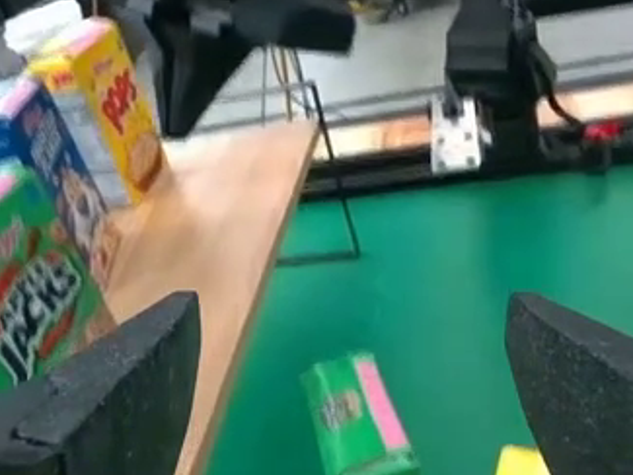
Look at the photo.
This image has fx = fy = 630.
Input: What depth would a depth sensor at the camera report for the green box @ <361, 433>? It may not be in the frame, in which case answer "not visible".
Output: approx. 28.9 cm
